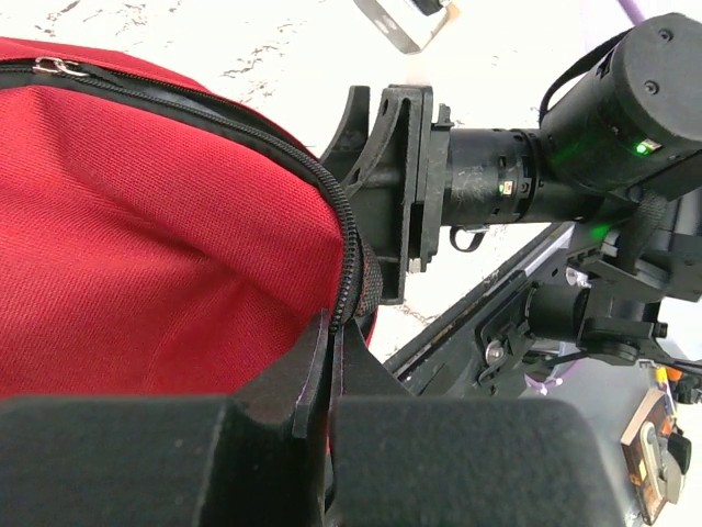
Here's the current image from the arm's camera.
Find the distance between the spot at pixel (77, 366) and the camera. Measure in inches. 6.2 in
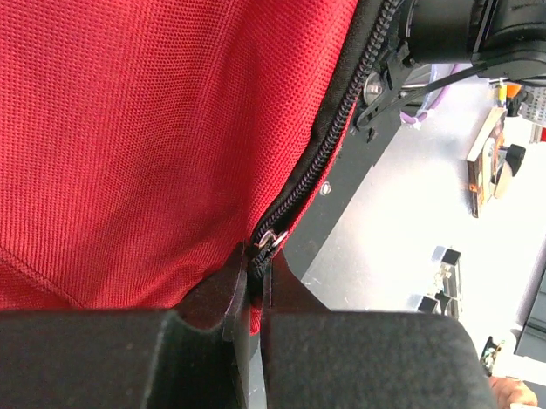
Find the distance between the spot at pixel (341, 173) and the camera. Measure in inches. 12.0 in
